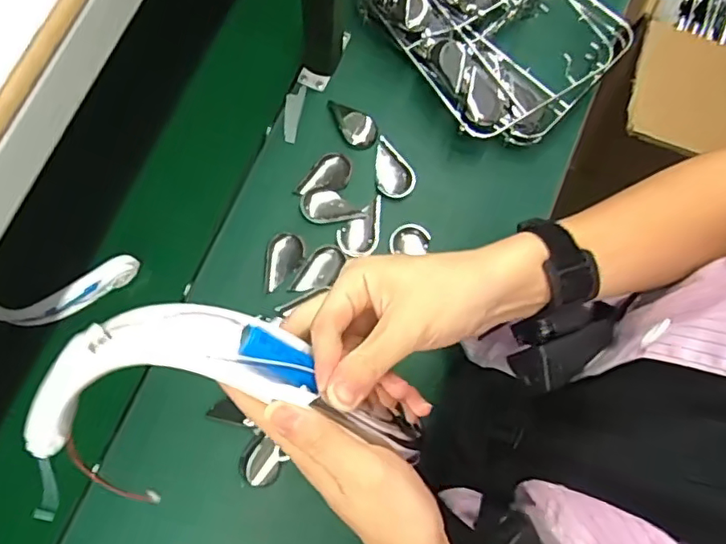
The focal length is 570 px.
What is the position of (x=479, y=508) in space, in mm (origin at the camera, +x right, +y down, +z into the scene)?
(90, 185, 454)

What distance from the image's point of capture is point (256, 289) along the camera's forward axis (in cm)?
72.5

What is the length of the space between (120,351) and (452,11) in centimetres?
70.4

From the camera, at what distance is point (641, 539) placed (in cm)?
23.6

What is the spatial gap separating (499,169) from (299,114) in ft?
0.946

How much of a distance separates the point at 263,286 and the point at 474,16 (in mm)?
461

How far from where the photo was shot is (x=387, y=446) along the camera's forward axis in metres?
0.310

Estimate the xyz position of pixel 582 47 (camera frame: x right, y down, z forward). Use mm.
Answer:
(299, -307, 806)

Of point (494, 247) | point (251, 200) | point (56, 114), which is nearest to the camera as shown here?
point (494, 247)

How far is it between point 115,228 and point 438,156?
1.515 feet

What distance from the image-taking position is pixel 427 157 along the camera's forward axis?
78.5cm

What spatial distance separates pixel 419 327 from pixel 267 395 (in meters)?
0.089

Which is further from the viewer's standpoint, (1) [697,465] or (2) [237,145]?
(2) [237,145]

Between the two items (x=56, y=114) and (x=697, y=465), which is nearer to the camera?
(x=697, y=465)

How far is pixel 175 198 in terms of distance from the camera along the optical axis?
0.823m

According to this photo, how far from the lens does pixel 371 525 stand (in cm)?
29.4

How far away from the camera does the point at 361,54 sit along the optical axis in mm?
821

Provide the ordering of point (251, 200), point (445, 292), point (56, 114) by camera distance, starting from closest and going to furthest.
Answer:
point (445, 292) → point (56, 114) → point (251, 200)

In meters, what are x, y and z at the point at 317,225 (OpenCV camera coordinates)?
(-0.060, -0.061, 0.742)

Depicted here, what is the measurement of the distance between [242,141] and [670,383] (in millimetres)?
687

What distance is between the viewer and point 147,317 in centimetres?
31.0

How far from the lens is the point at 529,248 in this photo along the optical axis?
356mm

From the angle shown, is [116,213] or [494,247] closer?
[494,247]
